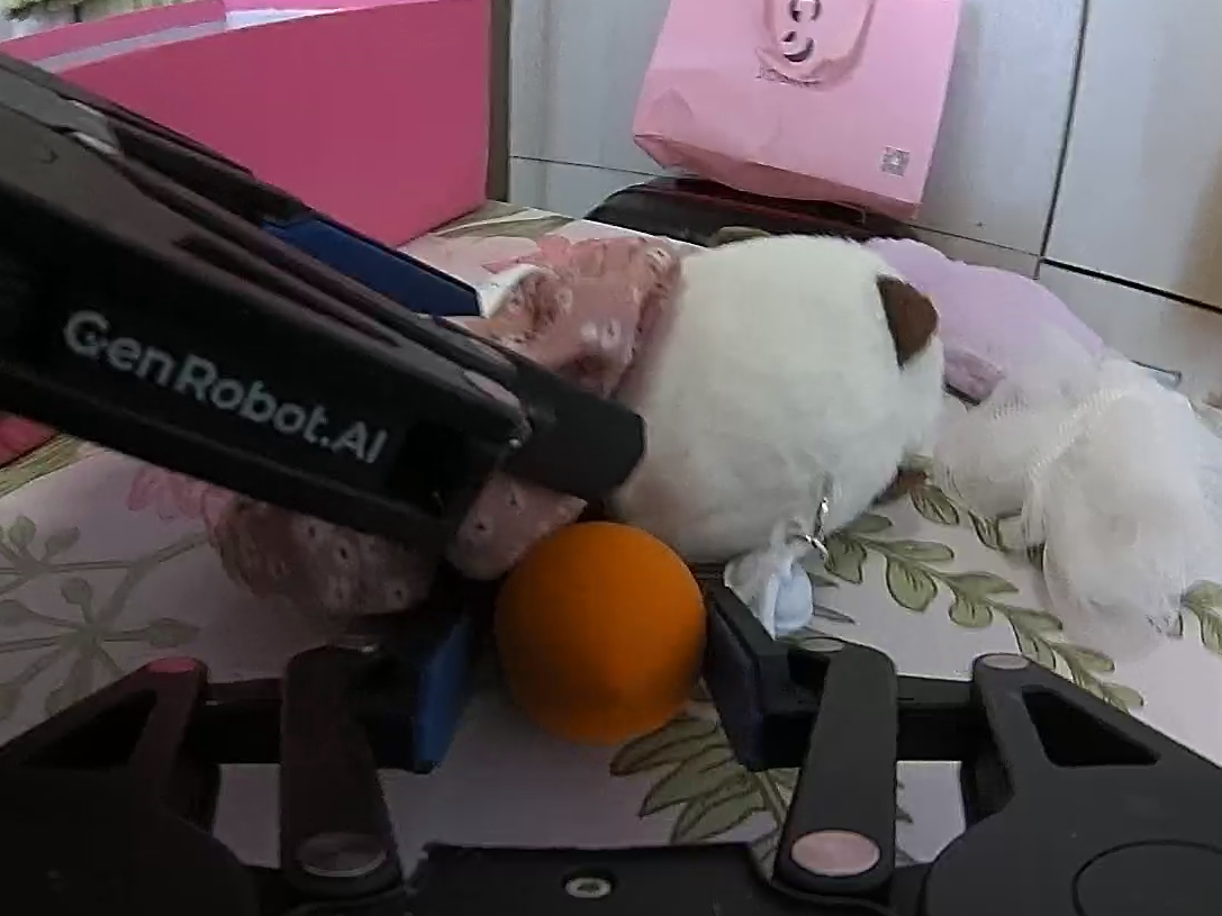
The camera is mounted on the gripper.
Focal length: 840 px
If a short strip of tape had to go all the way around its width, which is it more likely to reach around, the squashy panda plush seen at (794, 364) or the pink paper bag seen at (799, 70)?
the squashy panda plush

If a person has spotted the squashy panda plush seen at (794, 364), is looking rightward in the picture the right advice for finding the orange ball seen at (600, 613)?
no

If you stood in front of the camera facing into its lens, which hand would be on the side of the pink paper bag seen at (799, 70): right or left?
left

